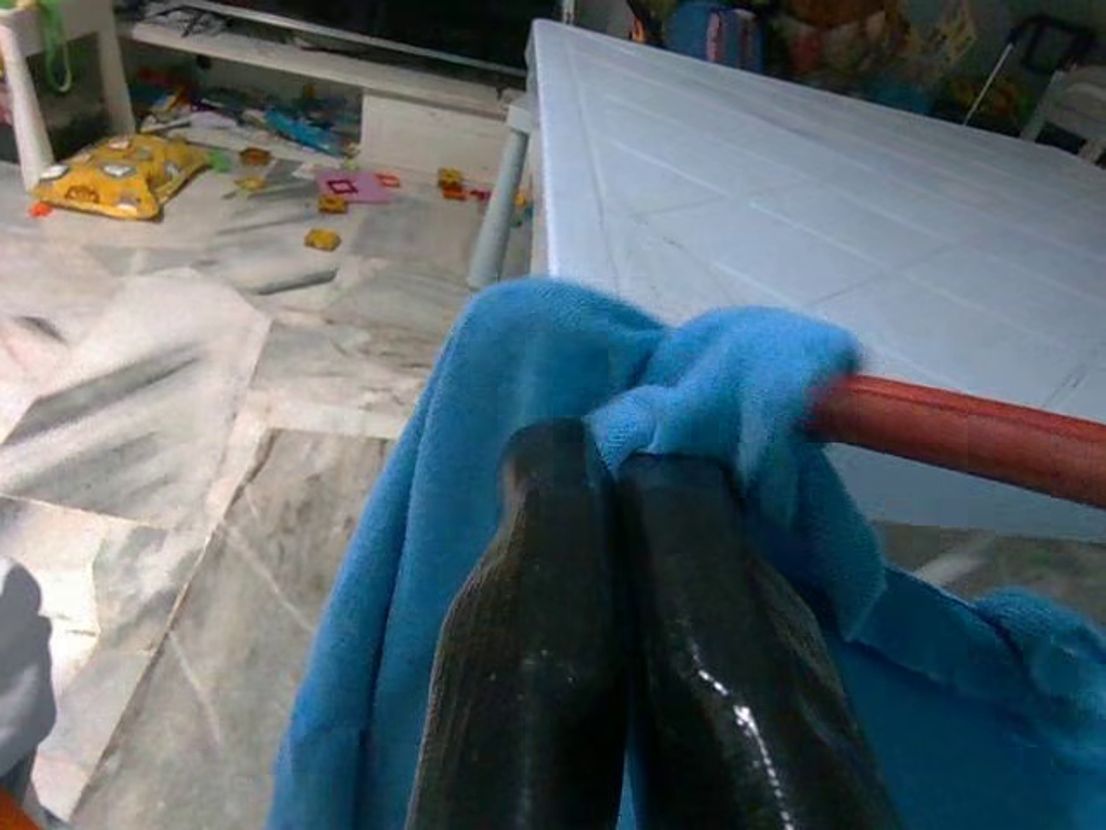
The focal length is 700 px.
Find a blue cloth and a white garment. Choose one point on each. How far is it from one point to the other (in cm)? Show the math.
Blue cloth: at (977, 699), depth ≈ 11.9 cm
White garment: at (28, 709), depth ≈ 26.2 cm
Gap across the image ≈ 27.9 cm
Depth gap = 26.2 - 11.9 = 14.3 cm
Straight-line distance = √(gap across the image² + depth gap²) = √(27.9² + 14.3²) = 31.4 cm
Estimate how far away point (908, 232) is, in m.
0.517
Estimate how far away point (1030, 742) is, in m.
0.124
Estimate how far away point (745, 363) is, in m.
0.084
